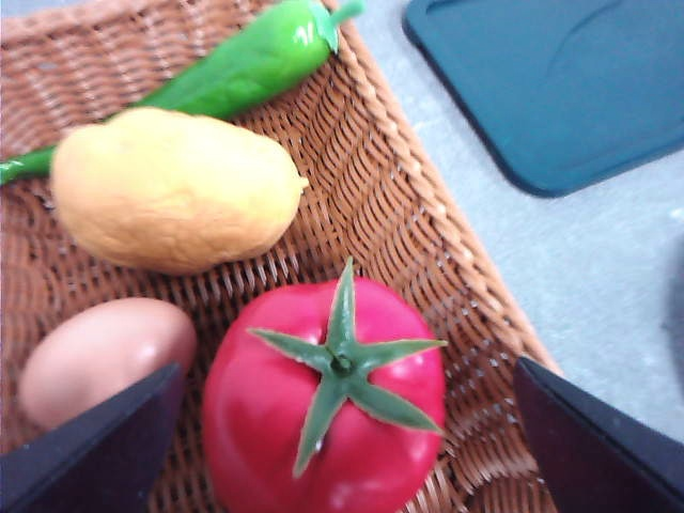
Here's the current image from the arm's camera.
Depth to point (201,284), please.
Answer: 21.9cm.
Depth reading at the egg at pixel (102,353)?
Answer: 16.7cm.
Does point (569,294) lie farther from the camera than the tomato at pixel (326,397)?
Answer: Yes.
Camera-to-point (376,338) range?
Answer: 14.6cm.
